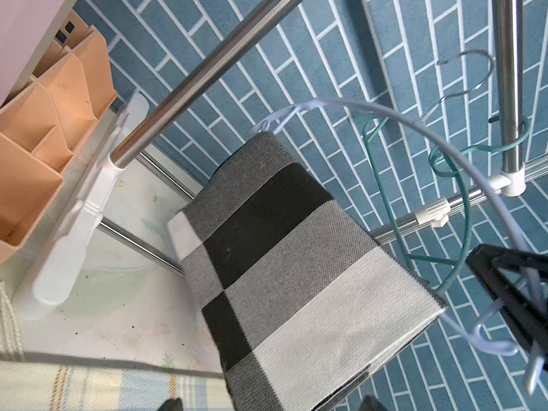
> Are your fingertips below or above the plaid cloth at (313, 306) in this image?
In the image, the fingertips are below the plaid cloth at (313, 306).
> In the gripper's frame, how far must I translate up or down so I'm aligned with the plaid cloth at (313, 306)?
The gripper's vertical error to the plaid cloth at (313, 306), expressed in its own frame, is 0.099 m down.
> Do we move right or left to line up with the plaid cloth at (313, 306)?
In the photo, the plaid cloth at (313, 306) is found to the right of the gripper.
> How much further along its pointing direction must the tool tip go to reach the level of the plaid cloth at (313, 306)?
The fingertips would draw level with the plaid cloth at (313, 306) after a forward move of 0.171 m.
